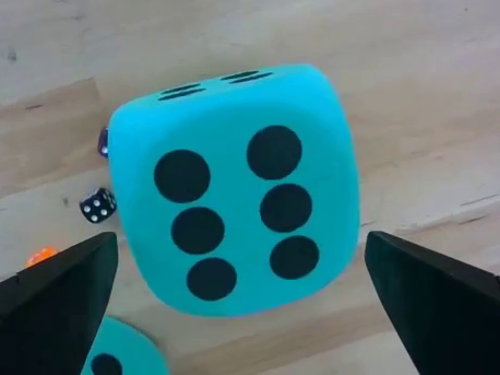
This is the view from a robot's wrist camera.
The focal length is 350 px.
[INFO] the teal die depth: 11 cm
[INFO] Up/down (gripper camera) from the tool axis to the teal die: up
